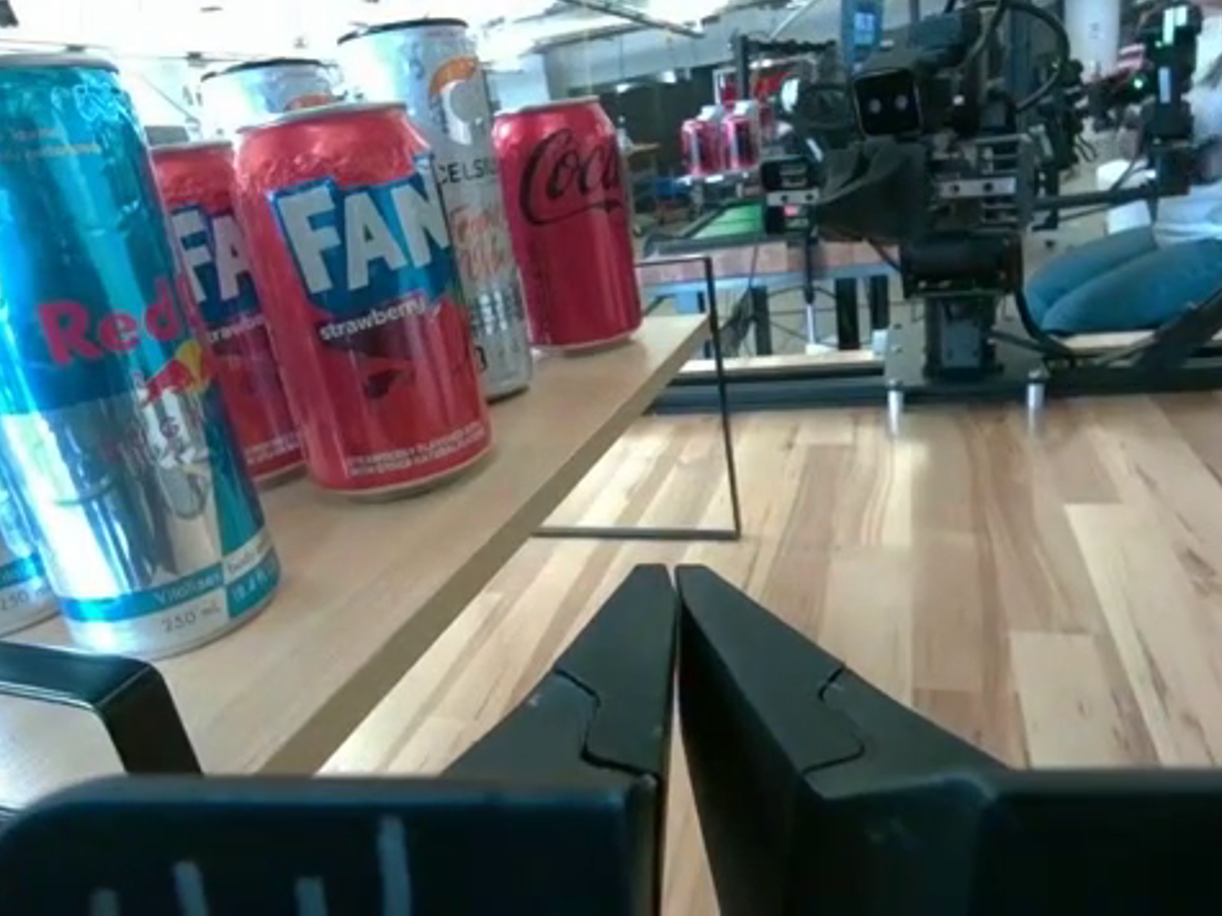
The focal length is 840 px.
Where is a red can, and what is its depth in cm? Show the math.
Pixel: (333, 171)
Opposite edges: (317, 109), (406, 490)
Apparent size = sqrt((406 - 317)**2 + (490 - 109)**2) = 391 px
Physical size ~ 11.6 cm
Distance from the camera = focal length * physical size / apparent size = 840 * 11.6 / 391 = 24.9 cm
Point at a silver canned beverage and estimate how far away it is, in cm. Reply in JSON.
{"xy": [407, 63], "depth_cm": 32.3}
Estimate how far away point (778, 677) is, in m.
0.073
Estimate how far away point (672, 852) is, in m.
0.308
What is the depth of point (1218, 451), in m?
0.541
